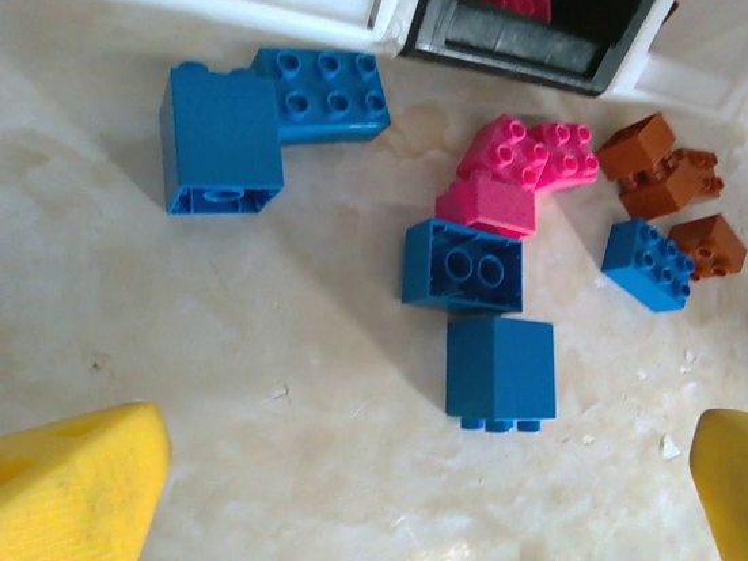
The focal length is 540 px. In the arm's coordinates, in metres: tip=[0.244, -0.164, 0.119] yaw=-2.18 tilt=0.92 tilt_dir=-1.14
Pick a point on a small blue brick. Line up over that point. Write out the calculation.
Small blue brick: at (649, 265)
Spot straight below the gripper: (253, 420)
Offset right in the image ≈ 0.190 m
Offset up in the image ≈ 0.076 m
Image right, in the arm's axes = (cos(yaw), sin(yaw)) = (cos(-2.18), sin(-2.18)) = (-0.572, -0.820)
Image up, in the arm's axes = (-sin(yaw), cos(yaw)) = (0.820, -0.572)
Move = offset right × image right + offset up × image up = 0.190 × (-0.572, -0.820) + 0.076 × (0.820, -0.572) = (-0.046, -0.199) m
New position = tip + move = (0.244, -0.164) + (-0.046, -0.199) = (0.198, -0.363) m
Length of the move = √((-0.046)² + (-0.199)²) = 0.204 m
Lined up to begin with (within 0.02 m)? 0.204 ≥ 0.02, so no
